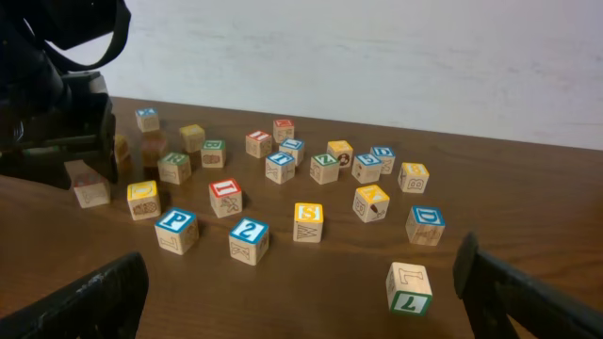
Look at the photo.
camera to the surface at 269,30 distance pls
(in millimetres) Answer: 549 mm, roughly.
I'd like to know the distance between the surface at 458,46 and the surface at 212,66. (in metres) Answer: Estimated: 0.450 m.
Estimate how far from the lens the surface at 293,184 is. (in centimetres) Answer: 42.2 cm, roughly.
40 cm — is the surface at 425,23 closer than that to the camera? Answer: No
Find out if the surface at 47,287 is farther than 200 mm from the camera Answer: Yes
